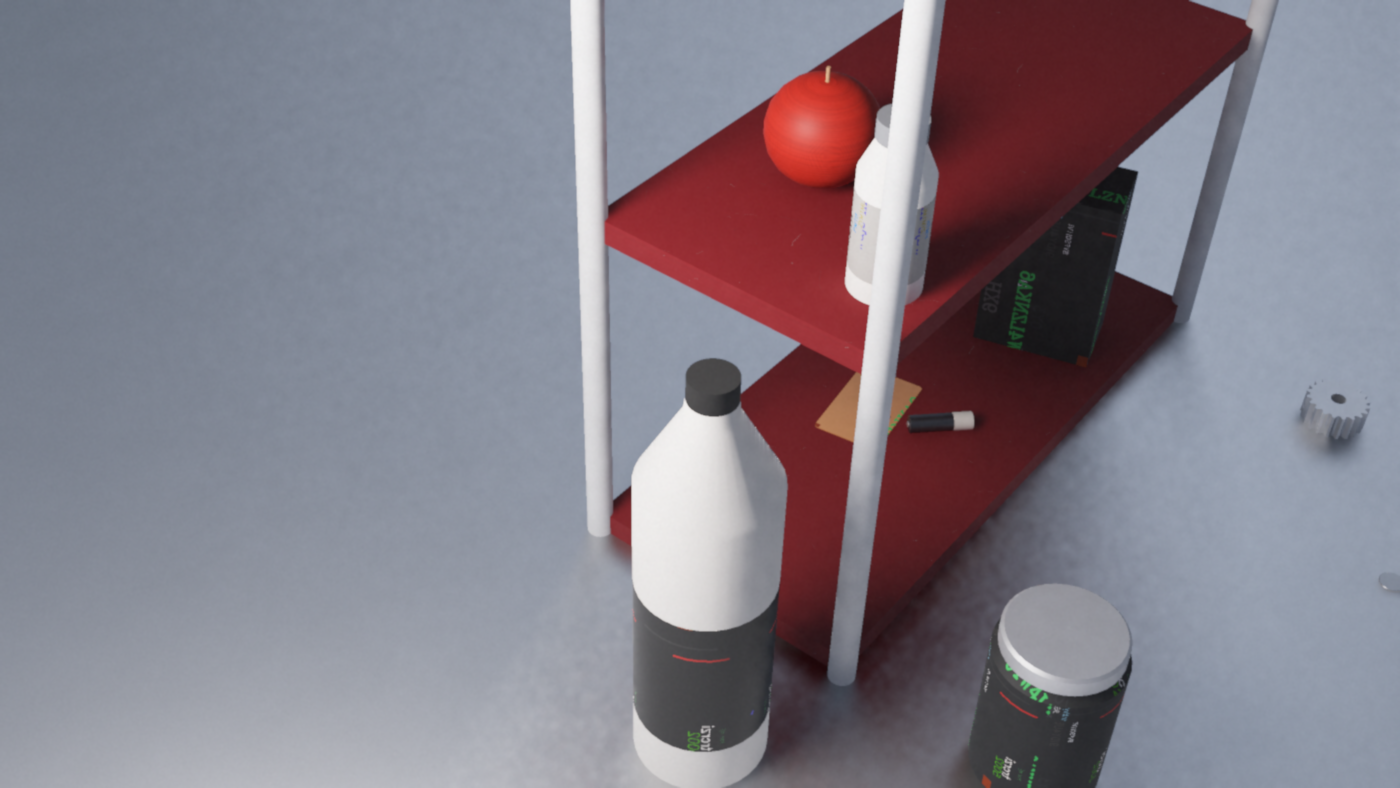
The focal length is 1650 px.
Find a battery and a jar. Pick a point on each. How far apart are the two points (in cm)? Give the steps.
Battery: pixel (940, 422), depth ~ 127.7 cm
Jar: pixel (1050, 690), depth ~ 96.8 cm
Gap in the image plane ~ 15.3 cm
Depth gap = 127.7 - 96.8 = 30.9 cm
Distance = sqrt(gap in the image plane**2 + depth gap**2) = sqrt(15.3**2 + 30.9**2) = 34.5 cm
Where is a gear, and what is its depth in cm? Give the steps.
Position in the image: (1335, 408)
Edge pixels: (1304, 397), (1365, 420)
Size in pixels = sqrt((1365 - 1304)**2 + (420 - 397)**2) = 65 px
Physical size ~ 4.9 cm
Distance = focal length * physical size / size in pixels = 1650 * 4.9 / 65 = 124.4 cm
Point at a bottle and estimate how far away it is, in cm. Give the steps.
Position in the image: (705, 586)
Edge pixels: (632, 573), (780, 573)
Size in pixels = 780 - 632 = 148 px
Physical size ~ 8.5 cm
Distance = focal length * physical size / size in pixels = 1650 * 8.5 / 148 = 94.8 cm
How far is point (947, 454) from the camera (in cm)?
126.8
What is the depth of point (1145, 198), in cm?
156.5
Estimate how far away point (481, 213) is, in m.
1.522
